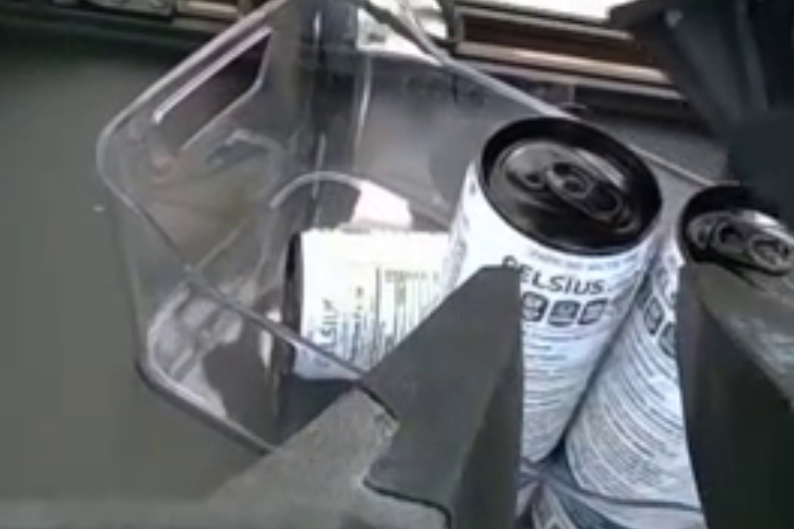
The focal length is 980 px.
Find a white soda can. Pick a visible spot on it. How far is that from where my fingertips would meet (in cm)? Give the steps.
Where the fingertips would meet: pixel (598, 310), depth ≈ 10.9 cm
White soda can: pixel (560, 202), depth ≈ 24.3 cm
Ahead = object depth - fingertip depth = 24.3 - 10.9 = 13.4 cm
Right of the fingertips ≈ 0.4 cm
Down from the fingertips ≈ -0.4 cm
Straight-line distance = √(ahead² + right² + down²) = √(13.4² + 0.4² + (-0.4)²) = 13.4 cm
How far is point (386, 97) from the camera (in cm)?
53.6
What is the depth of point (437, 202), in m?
0.49
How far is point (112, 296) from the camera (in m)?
0.40
